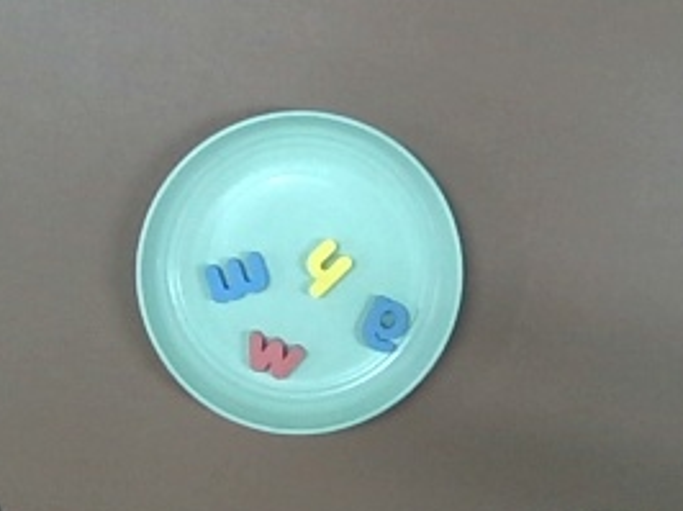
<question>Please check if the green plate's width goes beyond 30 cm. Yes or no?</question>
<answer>no</answer>
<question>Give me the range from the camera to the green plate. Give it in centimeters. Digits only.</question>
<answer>62.7</answer>
